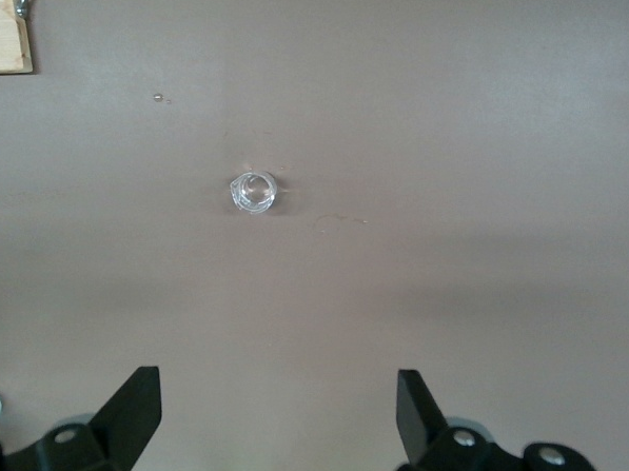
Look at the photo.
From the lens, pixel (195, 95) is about 51cm away.
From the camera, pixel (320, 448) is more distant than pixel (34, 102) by 10cm.
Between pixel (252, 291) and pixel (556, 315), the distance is 42cm.
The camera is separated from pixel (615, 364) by 58cm.
